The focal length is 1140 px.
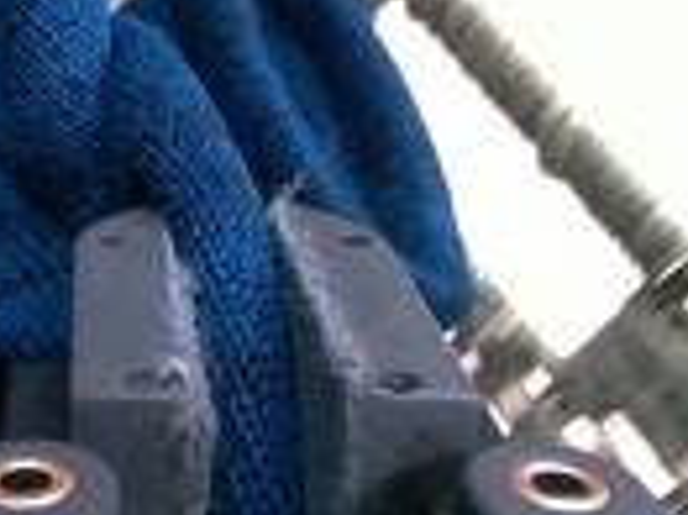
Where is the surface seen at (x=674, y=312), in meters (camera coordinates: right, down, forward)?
(0.057, 0.010, 0.218)

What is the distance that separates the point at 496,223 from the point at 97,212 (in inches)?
10.26

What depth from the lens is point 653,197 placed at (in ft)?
0.703

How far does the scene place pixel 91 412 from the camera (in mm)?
78

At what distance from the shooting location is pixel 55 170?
113 mm

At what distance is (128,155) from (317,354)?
0.112 feet

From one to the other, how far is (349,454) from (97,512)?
0.076 feet

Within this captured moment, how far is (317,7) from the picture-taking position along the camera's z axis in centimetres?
15.6

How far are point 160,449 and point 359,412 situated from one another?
0.047 feet

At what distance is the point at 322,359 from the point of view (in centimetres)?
9.0

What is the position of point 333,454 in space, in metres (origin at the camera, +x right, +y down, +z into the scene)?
(-0.001, 0.015, 0.087)

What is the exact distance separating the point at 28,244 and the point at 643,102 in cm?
34.6

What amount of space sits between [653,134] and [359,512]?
0.355 metres

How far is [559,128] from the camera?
224 millimetres

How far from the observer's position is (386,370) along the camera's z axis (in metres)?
0.086

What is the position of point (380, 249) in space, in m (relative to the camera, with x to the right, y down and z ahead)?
(0.003, -0.001, 0.109)

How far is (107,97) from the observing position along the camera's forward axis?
0.378ft

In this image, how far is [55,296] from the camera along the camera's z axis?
0.110m
